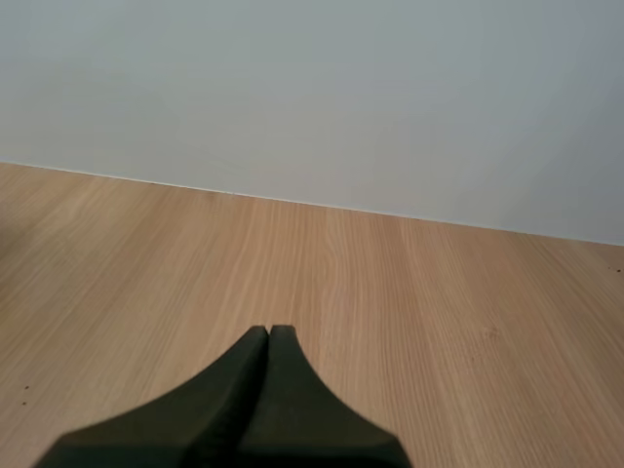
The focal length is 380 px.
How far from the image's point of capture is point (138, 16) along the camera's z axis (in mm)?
333

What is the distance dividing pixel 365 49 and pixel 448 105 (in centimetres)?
9.9

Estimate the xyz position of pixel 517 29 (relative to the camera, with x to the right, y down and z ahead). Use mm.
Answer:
(178, -183, 329)

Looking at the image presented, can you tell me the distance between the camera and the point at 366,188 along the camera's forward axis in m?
0.42

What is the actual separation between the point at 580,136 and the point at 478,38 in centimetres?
15.4

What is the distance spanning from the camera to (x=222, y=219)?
391 mm

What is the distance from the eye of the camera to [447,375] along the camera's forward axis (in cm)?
26.9

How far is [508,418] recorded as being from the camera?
24.7 centimetres

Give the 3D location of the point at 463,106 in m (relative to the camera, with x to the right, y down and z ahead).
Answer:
(0.147, -0.129, 0.369)

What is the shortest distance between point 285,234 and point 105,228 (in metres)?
0.17

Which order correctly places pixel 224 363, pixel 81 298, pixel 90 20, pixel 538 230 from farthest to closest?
pixel 538 230, pixel 90 20, pixel 81 298, pixel 224 363

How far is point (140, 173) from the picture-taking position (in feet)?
1.40

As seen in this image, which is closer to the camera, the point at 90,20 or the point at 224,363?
the point at 224,363

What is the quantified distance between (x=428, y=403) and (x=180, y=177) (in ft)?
1.11

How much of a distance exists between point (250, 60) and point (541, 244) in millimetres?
376

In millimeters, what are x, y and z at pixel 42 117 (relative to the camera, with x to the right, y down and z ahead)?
(-285, -126, 392)

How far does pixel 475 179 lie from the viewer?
0.41 metres

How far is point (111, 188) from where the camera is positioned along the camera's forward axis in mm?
411

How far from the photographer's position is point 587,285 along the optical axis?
38.0 cm

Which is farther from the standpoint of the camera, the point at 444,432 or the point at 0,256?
the point at 0,256

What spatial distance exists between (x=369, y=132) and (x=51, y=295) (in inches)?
12.37

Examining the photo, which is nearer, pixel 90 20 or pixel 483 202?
pixel 90 20

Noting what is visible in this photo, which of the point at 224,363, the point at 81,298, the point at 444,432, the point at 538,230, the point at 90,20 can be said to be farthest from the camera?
the point at 538,230
